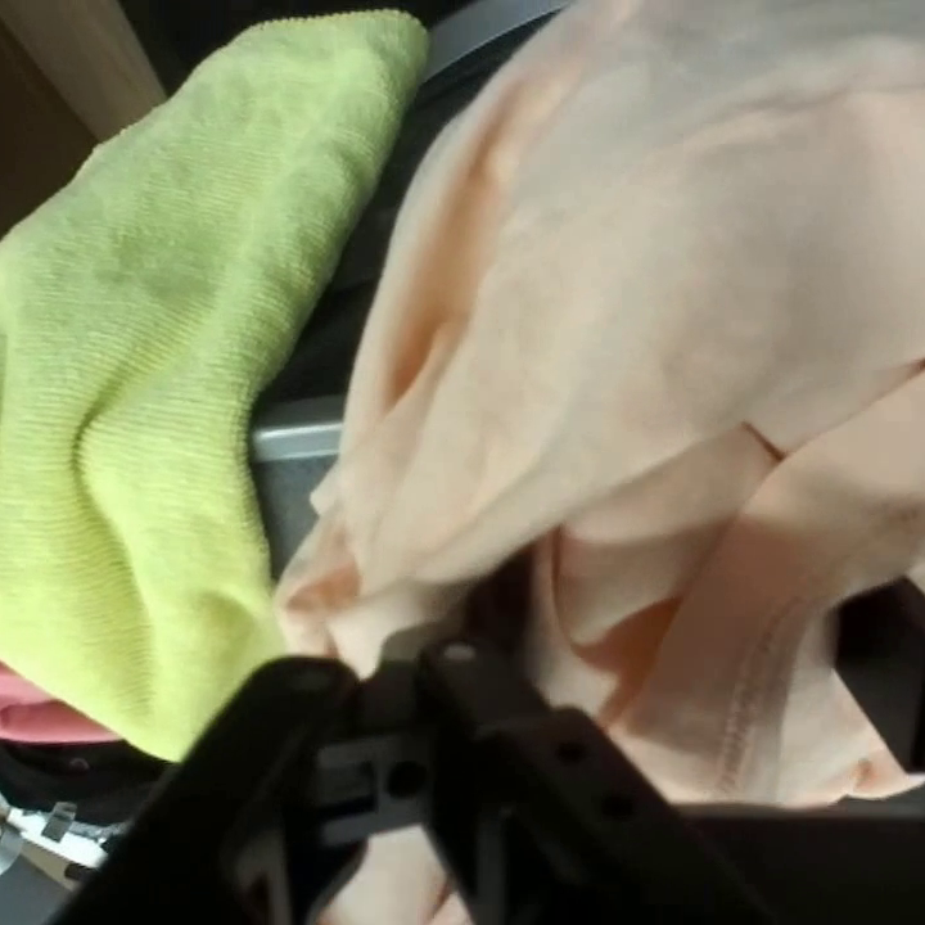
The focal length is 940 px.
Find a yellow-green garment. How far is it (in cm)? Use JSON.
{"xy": [55, 505], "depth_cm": 22.9}
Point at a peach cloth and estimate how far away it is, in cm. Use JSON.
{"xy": [810, 344], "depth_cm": 12.5}
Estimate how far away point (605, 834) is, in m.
0.083
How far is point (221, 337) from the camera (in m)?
0.219
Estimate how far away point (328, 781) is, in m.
0.110
